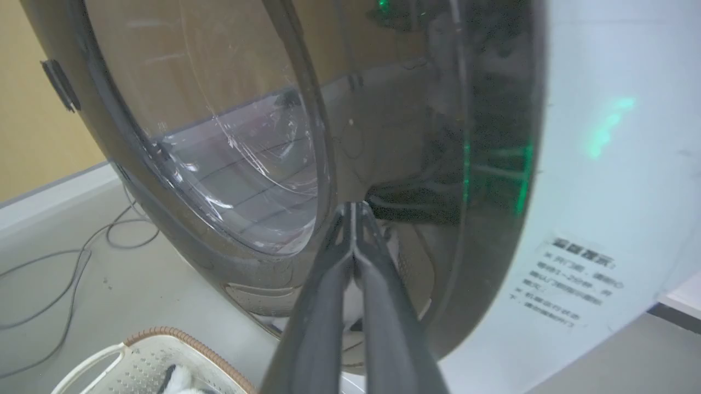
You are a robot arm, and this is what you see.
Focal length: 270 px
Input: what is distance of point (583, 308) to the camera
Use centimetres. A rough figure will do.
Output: About 11 cm.
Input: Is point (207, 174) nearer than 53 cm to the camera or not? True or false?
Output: True.
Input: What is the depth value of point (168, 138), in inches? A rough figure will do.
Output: About 13 in.
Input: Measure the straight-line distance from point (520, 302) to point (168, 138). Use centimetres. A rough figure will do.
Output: About 39 cm.
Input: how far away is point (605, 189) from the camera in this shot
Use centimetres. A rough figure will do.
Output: About 8 cm.
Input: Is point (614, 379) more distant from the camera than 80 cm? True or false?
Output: False.
